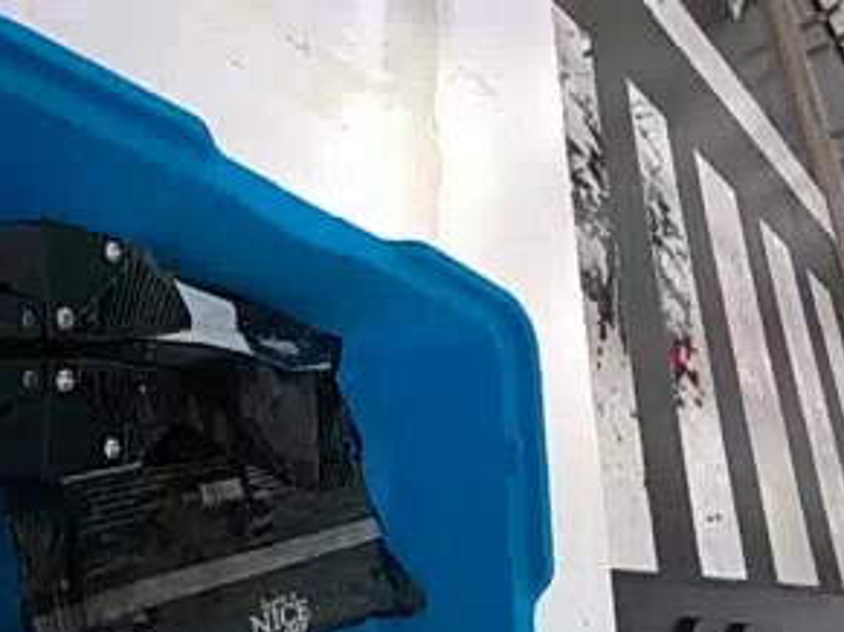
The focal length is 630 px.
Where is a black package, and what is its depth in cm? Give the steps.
Position in the image: (204, 558)
Edges: (25, 582), (360, 468)
Apparent span = √((360 − 25)² + (582 − 468)²) = 354 px
Actual span ≈ 11.5 cm
Depth = focal length × actual span ÷ apparent span = 630 × 11.5 ÷ 354 = 20.5 cm
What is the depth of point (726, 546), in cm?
237.4
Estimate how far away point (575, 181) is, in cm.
232.7
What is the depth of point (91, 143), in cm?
17.2
